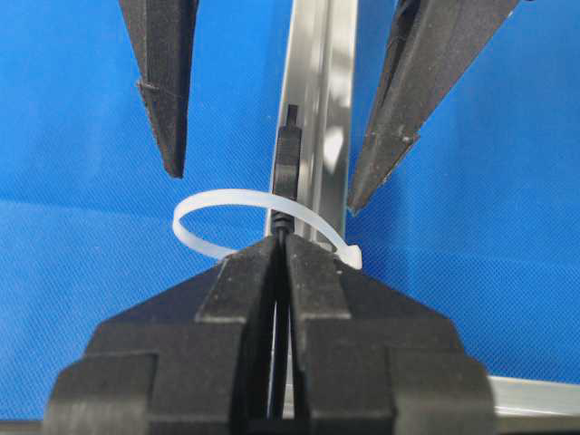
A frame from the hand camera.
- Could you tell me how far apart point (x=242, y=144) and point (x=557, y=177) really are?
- 5.7in or so.
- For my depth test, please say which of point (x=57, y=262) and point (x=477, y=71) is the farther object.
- Point (x=477, y=71), by depth.
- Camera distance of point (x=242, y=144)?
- 10.5in, roughly.
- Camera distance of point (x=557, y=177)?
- Roughly 10.5in.
